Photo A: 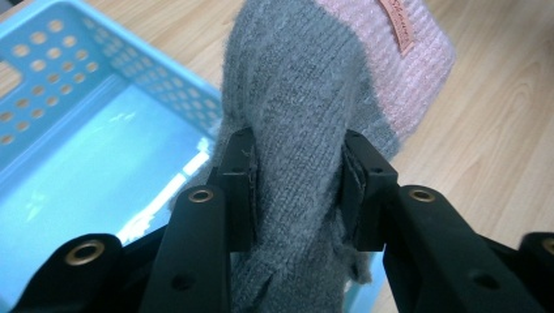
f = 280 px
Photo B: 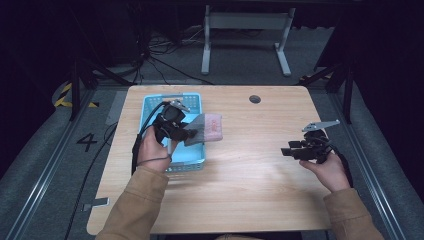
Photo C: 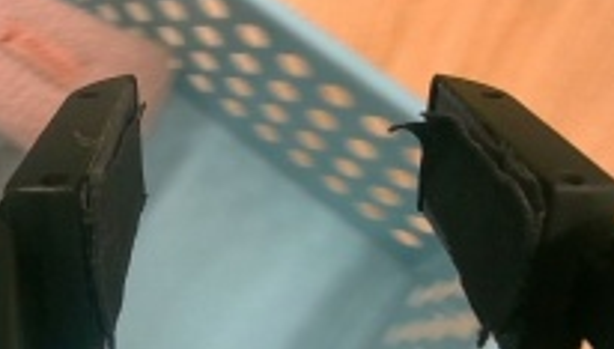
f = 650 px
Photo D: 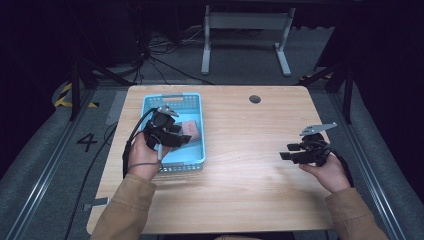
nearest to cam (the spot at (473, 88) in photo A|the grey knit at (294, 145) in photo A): The grey knit at (294, 145) in photo A
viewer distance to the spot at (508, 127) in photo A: 289 mm
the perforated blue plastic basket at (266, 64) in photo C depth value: 197 mm
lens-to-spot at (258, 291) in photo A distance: 86 mm
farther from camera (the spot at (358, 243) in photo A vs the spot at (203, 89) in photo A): The spot at (203, 89) in photo A
